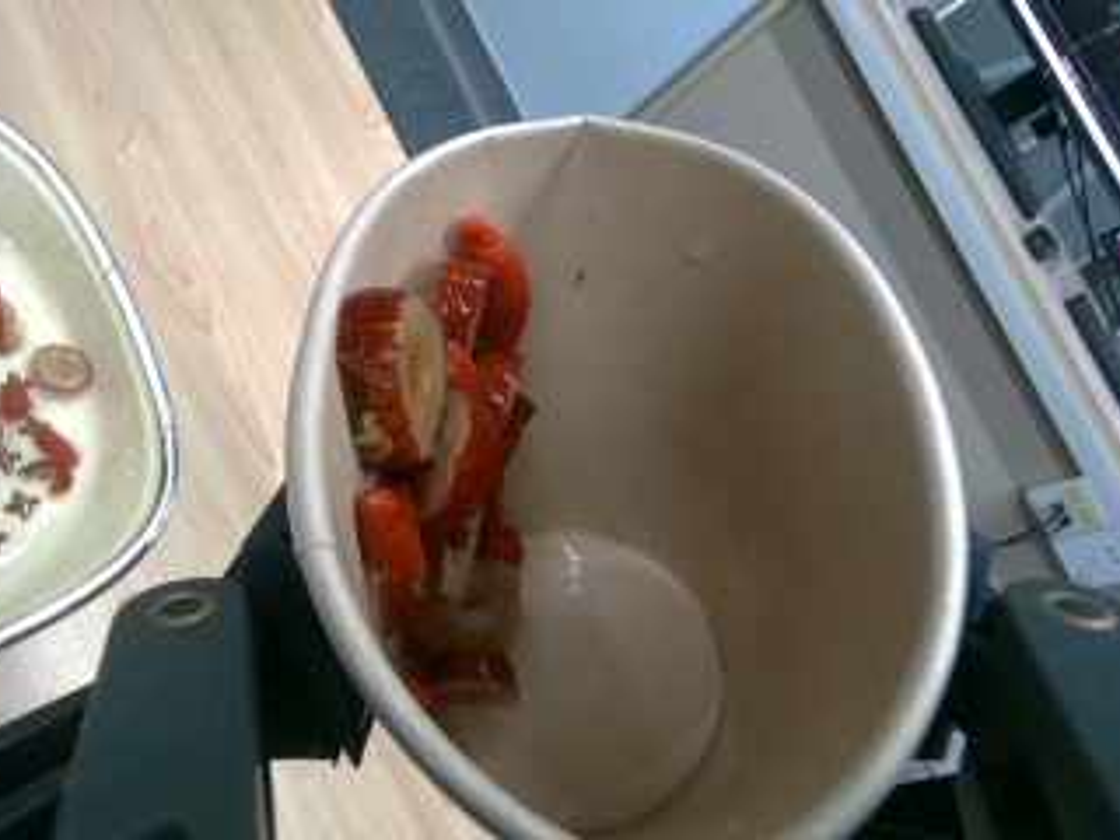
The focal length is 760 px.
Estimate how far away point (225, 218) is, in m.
0.389
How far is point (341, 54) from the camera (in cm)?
49.9
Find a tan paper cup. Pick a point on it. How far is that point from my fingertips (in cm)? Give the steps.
Where the fingertips would meet: at (576, 464), depth ~ 11.2 cm
Tan paper cup: at (652, 474), depth ~ 14.7 cm
Forward = object depth - fingertip depth = 14.7 - 11.2 = 3.5 cm
Right of the fingertips ~ 1.7 cm
Down from the fingertips ~ 0.4 cm
Distance = sqrt(forward**2 + right**2 + down**2) = sqrt(3.5**2 + 1.7**2 + 0.4**2) = 3.9 cm
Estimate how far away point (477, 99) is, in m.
1.677
